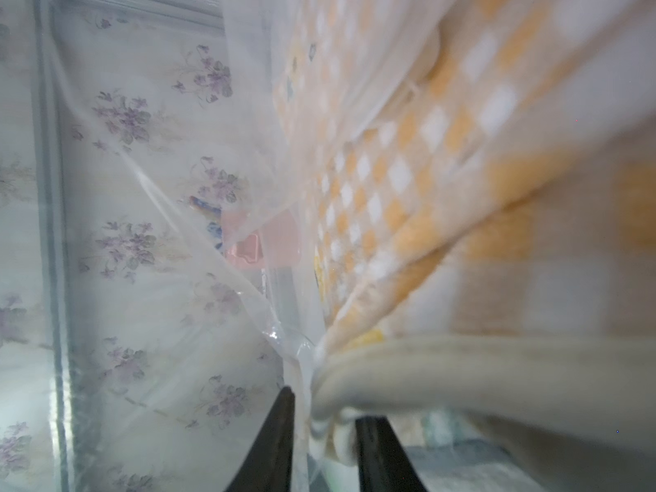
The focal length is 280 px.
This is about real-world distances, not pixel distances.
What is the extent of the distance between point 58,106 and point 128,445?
59.5 cm

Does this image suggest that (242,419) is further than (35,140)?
Yes

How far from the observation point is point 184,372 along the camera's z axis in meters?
0.564

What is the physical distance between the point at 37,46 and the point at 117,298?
419 millimetres

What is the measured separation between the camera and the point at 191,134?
570 millimetres

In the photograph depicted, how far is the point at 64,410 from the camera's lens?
1.549 feet

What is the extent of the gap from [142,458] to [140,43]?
76.5cm

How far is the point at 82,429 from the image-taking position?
0.493m

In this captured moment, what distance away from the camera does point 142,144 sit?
0.532 m

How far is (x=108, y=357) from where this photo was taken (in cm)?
51.1

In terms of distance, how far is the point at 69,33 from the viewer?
48.3 cm

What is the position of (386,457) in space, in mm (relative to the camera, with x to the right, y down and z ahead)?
(14, 47, 66)

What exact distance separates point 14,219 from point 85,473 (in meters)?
0.447

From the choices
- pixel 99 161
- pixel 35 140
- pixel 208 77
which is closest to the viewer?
pixel 35 140

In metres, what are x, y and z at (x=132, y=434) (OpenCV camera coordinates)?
(-0.383, 0.343, 0.527)

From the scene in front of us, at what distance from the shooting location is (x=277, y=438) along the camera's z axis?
0.070 m

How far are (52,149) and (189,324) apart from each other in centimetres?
37.4

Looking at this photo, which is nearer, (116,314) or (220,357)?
(116,314)

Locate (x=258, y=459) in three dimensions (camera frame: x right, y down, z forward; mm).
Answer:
(-17, 47, 65)

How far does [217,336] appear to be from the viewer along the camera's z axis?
591 millimetres

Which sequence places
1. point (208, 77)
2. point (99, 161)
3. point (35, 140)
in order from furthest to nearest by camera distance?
point (208, 77) > point (99, 161) > point (35, 140)

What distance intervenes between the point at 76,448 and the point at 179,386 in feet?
0.601
